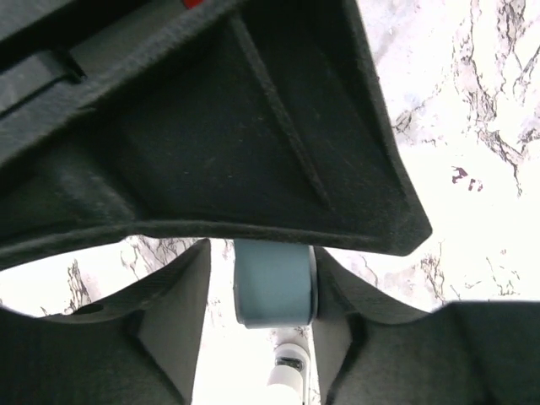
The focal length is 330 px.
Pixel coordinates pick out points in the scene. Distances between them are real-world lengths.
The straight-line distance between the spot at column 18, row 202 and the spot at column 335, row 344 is 7.5 centimetres.
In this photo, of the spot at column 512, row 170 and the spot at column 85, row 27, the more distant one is the spot at column 512, row 170.
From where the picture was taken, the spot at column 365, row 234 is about 8.2 centimetres away.
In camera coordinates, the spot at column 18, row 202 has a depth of 6.1 centimetres.
